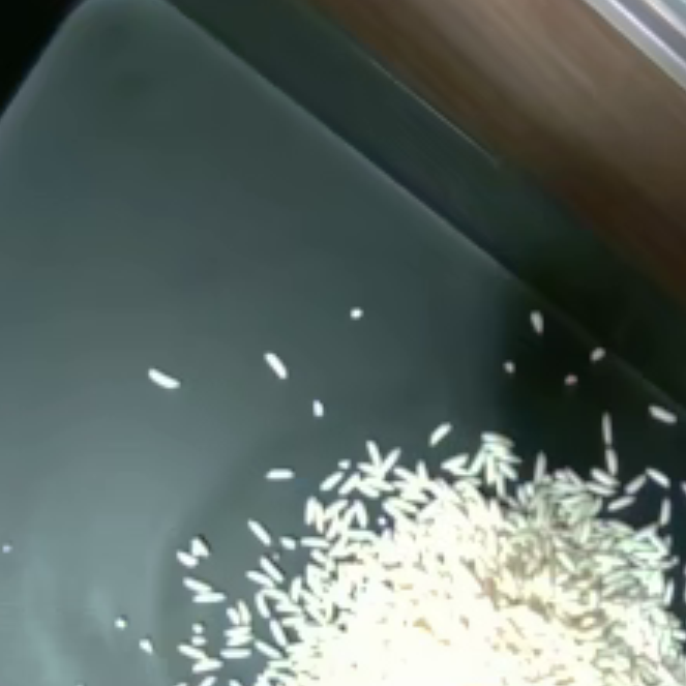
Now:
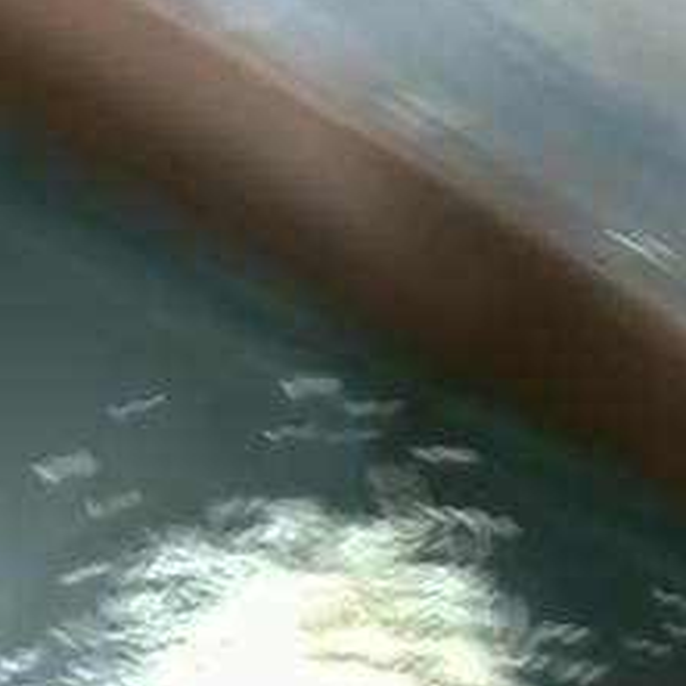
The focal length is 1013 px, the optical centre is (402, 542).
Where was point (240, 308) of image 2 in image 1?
[488, 231]
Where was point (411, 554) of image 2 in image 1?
[611, 510]
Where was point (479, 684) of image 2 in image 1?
[653, 655]
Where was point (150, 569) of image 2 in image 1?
[347, 481]
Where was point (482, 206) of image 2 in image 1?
out of view
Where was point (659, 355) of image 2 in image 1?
out of view
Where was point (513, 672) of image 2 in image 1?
out of view
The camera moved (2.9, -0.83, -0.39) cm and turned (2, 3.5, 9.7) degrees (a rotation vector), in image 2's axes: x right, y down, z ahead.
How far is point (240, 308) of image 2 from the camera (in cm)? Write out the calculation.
Match in image 1: (488, 231)
Lens distortion: small
Without the rotation = (488, 231) rotated by (-2, -3.5, -9.7) degrees = (376, 265)
Disparity in x = 376 - 240 = 136 px
Pixels from centre = 376 - 402 = -26 px
Depth = (focal length · move right - pixels from centre · move ahead) / disparity = (1013 · 2.9 - (-26) · (-0.39)) / 136 = (2937.7 - 10.14) / 136 = 2927.56 / 136 = 21.5 cm
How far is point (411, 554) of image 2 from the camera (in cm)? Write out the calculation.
Match in image 1: (611, 510)
Lens distortion: small
Without the rotation = (611, 510) rotated by (-2, -3.5, -9.7) degrees = (542, 516)
Disparity in x = 542 - 411 = 131 px
Pixels from centre = 542 - 402 = 140 px
Depth = (focal length · move right - pixels from centre · move ahead) / disparity = (1013 · 2.9 - 140 · (-0.39)) / 131 = (2937.7 - (-54.6)) / 131 = 2992.3 / 131 = 22.8 cm
